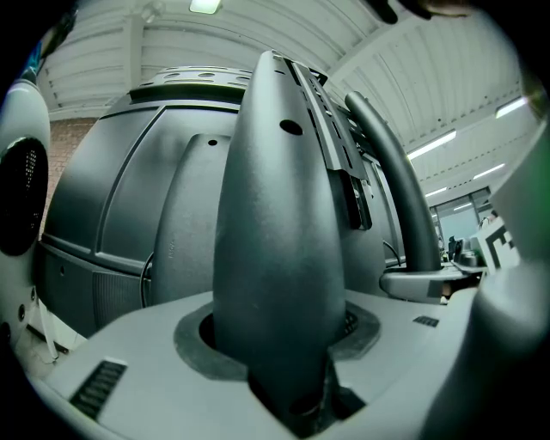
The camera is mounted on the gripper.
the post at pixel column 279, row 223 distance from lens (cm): 7
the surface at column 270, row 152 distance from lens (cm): 7
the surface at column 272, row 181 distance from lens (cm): 7
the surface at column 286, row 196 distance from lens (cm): 7
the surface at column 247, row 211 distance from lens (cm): 7
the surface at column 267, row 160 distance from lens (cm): 7
